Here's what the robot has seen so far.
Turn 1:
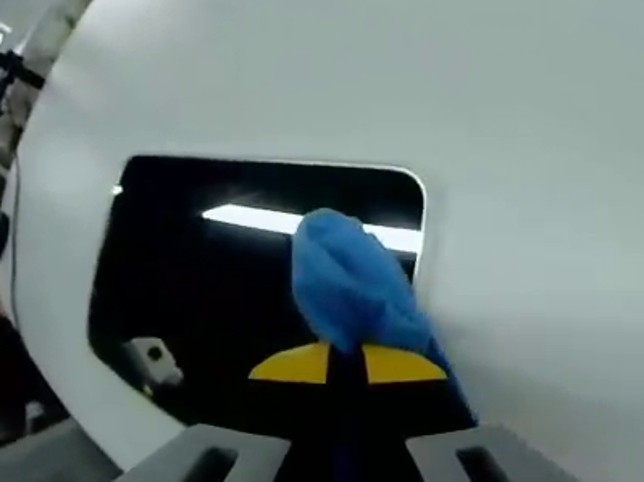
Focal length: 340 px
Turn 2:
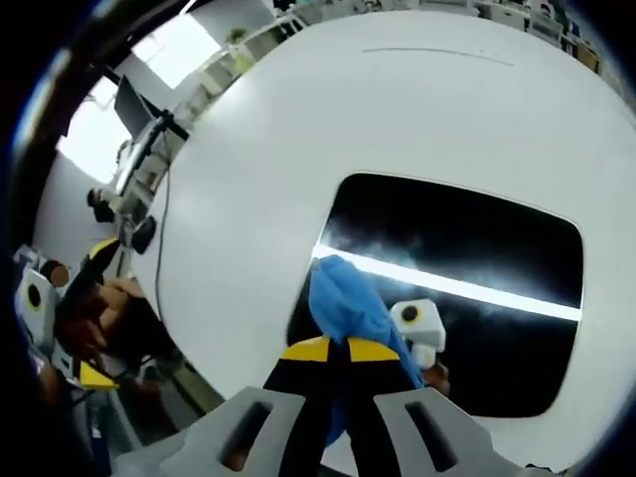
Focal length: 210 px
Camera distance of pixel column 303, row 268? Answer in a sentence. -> The distance from the camera to pixel column 303, row 268 is 168 millimeters.
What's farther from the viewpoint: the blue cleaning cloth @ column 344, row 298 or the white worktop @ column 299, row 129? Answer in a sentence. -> Looking at the blue cleaning cloth @ column 344, row 298 and the white worktop @ column 299, row 129, the one further back is the white worktop.
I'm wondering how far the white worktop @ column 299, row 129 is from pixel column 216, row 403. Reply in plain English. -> Straight-line distance, pixel column 216, row 403 to the white worktop @ column 299, row 129: 1391 millimeters.
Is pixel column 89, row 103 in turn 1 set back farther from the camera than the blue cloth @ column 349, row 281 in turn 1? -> Yep
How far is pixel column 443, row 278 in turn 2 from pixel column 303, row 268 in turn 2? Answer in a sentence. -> The Euclidean distance from pixel column 443, row 278 in turn 2 to pixel column 303, row 268 in turn 2 measures 106 millimeters.
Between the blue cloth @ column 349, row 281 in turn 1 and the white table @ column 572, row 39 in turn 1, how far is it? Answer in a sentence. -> The 3D distance between the white table @ column 572, row 39 in turn 1 and the blue cloth @ column 349, row 281 in turn 1 comes to 171 millimeters.
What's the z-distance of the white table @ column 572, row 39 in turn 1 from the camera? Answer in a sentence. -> The white table @ column 572, row 39 in turn 1 appears at a camera distance of 121 millimeters.
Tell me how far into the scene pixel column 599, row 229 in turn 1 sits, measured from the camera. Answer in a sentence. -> As far as I can tell, pixel column 599, row 229 in turn 1 is 109 millimeters from the camera.
